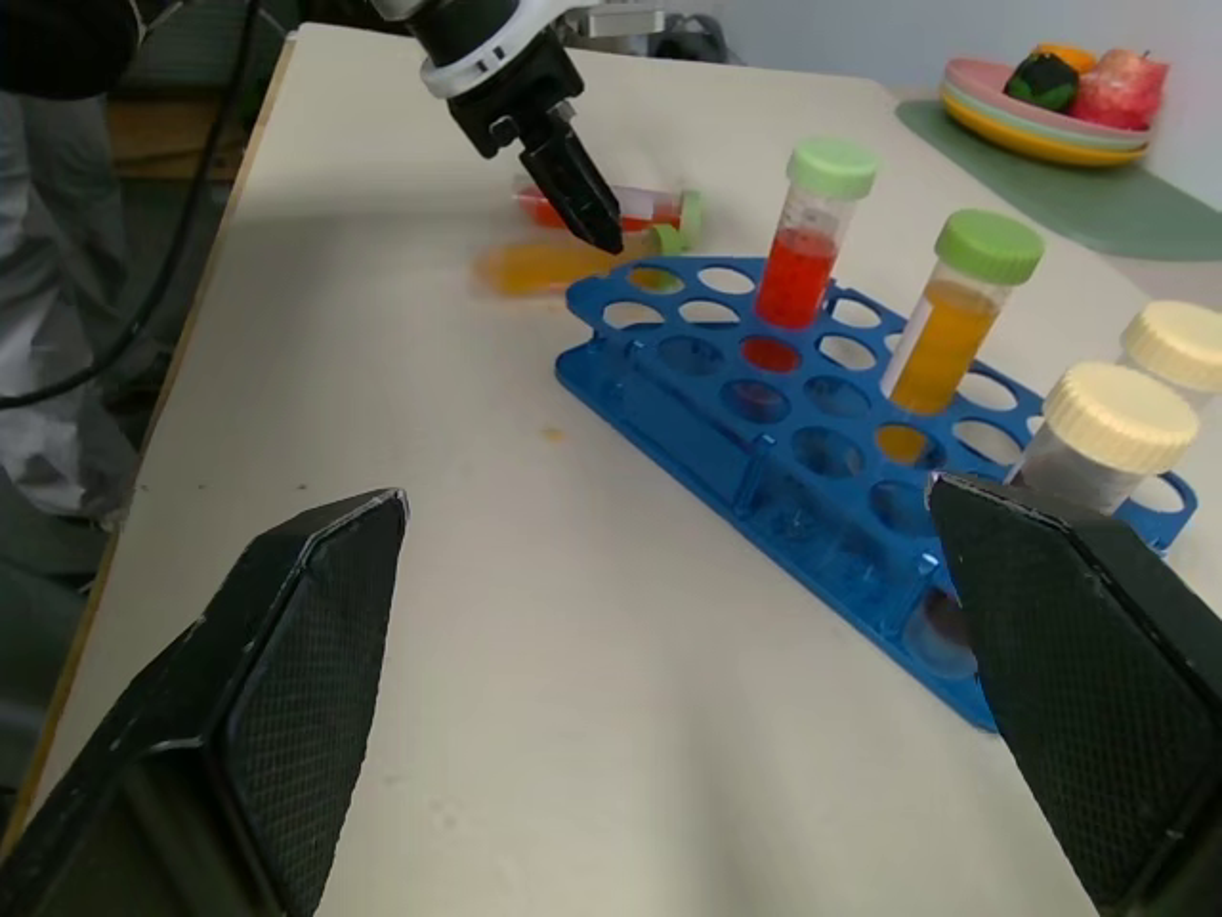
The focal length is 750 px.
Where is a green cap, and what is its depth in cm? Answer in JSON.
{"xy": [986, 247], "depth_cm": 24.7}
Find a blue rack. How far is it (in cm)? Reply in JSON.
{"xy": [778, 449], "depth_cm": 27.1}
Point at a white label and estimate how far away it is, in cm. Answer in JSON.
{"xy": [923, 310], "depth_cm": 27.7}
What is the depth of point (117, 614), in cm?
24.4
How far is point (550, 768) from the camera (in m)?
0.22
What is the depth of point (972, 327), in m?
0.27
